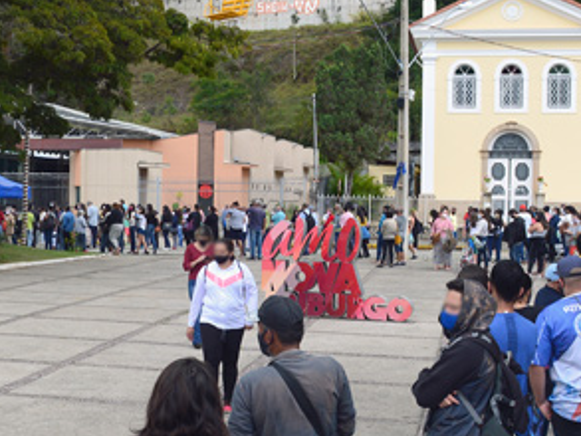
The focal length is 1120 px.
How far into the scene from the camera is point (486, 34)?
150 feet

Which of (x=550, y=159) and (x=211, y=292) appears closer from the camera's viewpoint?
(x=211, y=292)

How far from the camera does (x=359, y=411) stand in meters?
10.2

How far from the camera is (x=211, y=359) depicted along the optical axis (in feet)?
29.7

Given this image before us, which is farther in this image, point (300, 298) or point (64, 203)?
point (64, 203)

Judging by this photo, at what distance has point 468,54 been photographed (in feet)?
151

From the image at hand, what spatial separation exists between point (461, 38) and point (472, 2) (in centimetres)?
146

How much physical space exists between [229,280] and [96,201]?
33197 millimetres

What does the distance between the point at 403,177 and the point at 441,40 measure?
14.5m

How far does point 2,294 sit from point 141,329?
551 cm

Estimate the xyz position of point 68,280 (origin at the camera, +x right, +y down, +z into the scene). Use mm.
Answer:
(-4710, 1333, 23533)

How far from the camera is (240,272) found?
9214 millimetres

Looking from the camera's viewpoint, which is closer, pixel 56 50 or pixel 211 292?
pixel 211 292

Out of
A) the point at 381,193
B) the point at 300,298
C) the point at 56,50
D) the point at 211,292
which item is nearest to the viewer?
the point at 211,292

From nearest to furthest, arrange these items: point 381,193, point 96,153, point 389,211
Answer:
point 389,211 < point 96,153 < point 381,193

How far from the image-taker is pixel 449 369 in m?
5.06

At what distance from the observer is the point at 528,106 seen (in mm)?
46052

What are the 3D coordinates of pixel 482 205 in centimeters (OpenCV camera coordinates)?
(747, -53, 4573)

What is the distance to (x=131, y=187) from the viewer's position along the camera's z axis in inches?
1658

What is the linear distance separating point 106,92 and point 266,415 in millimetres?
24676

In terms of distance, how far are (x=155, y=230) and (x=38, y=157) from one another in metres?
12.7

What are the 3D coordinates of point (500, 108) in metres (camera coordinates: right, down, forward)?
(8.22, -4.38, 46.03)

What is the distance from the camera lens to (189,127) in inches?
2670
